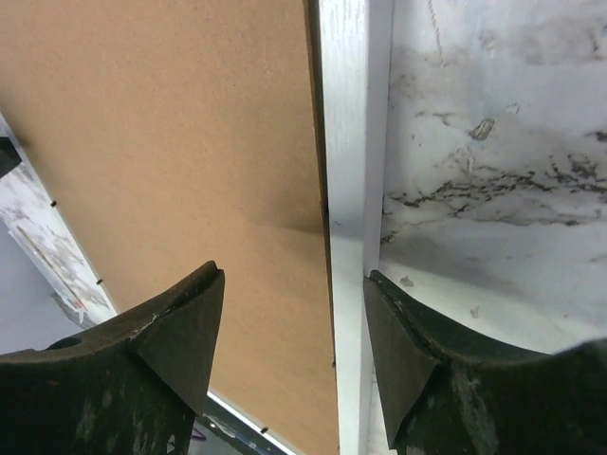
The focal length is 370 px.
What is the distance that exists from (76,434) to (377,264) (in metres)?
0.121

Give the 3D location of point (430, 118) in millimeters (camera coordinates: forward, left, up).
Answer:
(114, -38, 34)

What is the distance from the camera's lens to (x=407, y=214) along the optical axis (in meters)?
0.139

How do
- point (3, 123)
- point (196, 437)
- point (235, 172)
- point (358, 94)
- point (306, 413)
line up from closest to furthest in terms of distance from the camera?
point (358, 94) → point (235, 172) → point (306, 413) → point (3, 123) → point (196, 437)

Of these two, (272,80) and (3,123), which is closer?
(272,80)

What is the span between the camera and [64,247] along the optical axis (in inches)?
18.87

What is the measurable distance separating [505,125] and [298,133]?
67mm

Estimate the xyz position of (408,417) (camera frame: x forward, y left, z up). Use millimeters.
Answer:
(89, -25, -45)

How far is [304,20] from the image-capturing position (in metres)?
0.109

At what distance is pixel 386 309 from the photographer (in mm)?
109

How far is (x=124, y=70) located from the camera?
0.568 feet

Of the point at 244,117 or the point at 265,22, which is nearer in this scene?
the point at 265,22

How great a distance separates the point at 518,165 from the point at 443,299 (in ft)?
0.212

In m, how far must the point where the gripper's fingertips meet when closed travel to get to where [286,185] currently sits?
0.038

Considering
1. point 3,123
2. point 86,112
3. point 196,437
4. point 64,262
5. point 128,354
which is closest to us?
point 128,354

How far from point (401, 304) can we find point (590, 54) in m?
0.075

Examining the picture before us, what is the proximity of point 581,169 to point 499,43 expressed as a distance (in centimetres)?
4.0

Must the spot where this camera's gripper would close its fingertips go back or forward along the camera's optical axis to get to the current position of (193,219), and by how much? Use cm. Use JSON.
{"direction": "forward", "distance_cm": 6.4}

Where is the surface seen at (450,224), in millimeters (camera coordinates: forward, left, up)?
(130, -51, 2)

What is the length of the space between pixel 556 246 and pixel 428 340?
2.51 inches

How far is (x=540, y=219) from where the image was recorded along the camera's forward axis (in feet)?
0.365

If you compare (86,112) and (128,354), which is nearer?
(128,354)

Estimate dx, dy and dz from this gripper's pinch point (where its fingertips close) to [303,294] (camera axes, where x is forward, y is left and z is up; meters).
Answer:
(0.039, -0.005, -0.013)

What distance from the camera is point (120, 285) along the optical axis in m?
0.373

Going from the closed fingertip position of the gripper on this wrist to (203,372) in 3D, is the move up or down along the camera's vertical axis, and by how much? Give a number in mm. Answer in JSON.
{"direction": "down", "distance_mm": 32}

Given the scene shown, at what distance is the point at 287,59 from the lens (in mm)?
119

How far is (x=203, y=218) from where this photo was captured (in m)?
0.205
